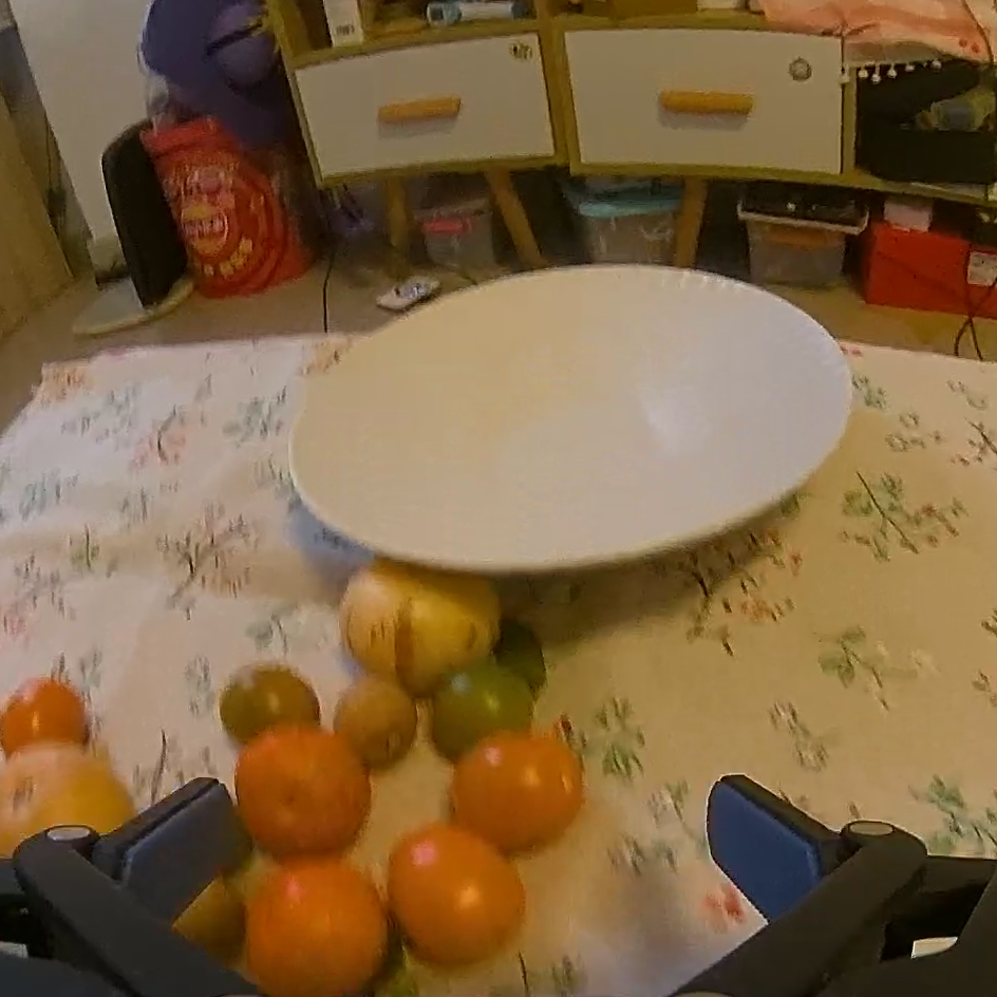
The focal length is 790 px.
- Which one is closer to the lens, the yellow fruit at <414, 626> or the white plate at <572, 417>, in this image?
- the yellow fruit
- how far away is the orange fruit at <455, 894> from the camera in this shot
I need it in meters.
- around 0.176 meters
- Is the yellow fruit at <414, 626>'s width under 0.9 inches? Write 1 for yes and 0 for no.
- 0
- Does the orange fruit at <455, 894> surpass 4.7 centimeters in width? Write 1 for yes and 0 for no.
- 0
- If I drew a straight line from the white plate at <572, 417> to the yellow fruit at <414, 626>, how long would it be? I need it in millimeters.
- around 142 millimeters
